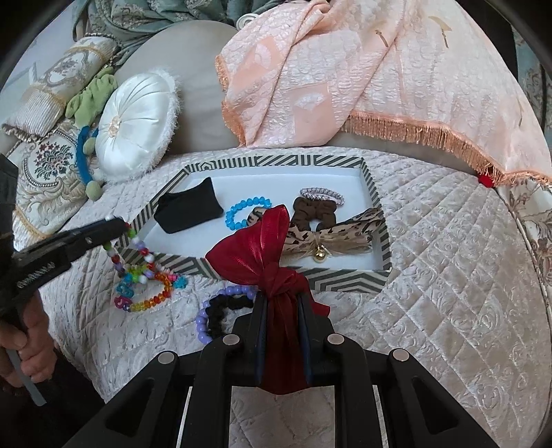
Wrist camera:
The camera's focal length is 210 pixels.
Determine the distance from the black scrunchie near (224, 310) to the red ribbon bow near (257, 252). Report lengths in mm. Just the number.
91
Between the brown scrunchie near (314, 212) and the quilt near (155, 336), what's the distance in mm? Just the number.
217
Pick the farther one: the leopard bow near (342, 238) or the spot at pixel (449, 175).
spot at pixel (449, 175)
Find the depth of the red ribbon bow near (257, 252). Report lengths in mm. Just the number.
124
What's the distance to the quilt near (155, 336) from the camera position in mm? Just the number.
171
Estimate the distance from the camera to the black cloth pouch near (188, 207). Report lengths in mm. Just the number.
263
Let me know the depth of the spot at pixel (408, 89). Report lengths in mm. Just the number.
275
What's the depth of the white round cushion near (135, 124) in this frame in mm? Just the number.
416
